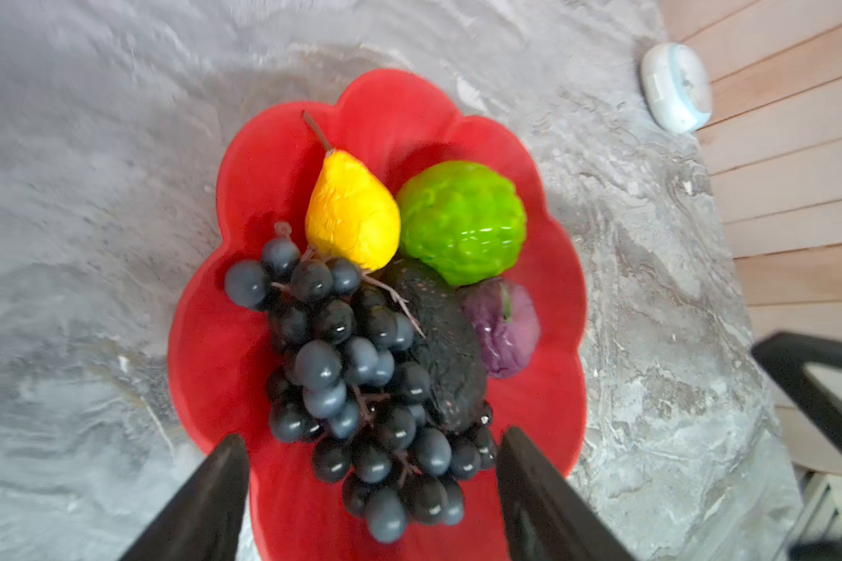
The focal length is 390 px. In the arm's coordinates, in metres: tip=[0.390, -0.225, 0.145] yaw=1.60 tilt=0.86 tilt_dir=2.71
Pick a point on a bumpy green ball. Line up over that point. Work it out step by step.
Bumpy green ball: pixel (462, 212)
Going straight down, the gripper lands at: (269, 408)
Gap right in the picture ≈ 0.087 m
Gap up in the picture ≈ 0.088 m
Picture right, in the arm's axes = (cos(yaw), sin(yaw)) = (cos(1.60), sin(1.60)) = (-0.029, 1.000)
Picture up, in the arm's axes = (-sin(yaw), cos(yaw)) = (-1.000, -0.029)
Move = gap right * picture right + gap up * picture up = 0.087 * (-0.029, 1.000) + 0.088 * (-1.000, -0.029) = (-0.091, 0.084) m
Target = tip + move = (0.390, -0.225) + (-0.091, 0.084) = (0.299, -0.141) m
Distance to move = sqrt((-0.091)^2 + 0.084^2) = 0.124 m
Lined up before the move (within 0.02 m)? 0.124 >= 0.02, so no
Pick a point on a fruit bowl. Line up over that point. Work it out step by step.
Fruit bowl: pixel (396, 122)
Going straight down, the gripper lands at: (269, 408)
Gap right in the picture ≈ 0.065 m
Gap up in the picture ≈ 0.147 m
Picture right, in the arm's axes = (cos(yaw), sin(yaw)) = (cos(1.60), sin(1.60)) = (-0.029, 1.000)
Picture up, in the arm's axes = (-sin(yaw), cos(yaw)) = (-1.000, -0.029)
Move = gap right * picture right + gap up * picture up = 0.065 * (-0.029, 1.000) + 0.147 * (-1.000, -0.029) = (-0.149, 0.061) m
Target = tip + move = (0.390, -0.225) + (-0.149, 0.061) = (0.241, -0.164) m
Distance to move = sqrt((-0.149)^2 + 0.061^2) = 0.161 m
Lined up before the move (within 0.02 m)? 0.161 >= 0.02, so no
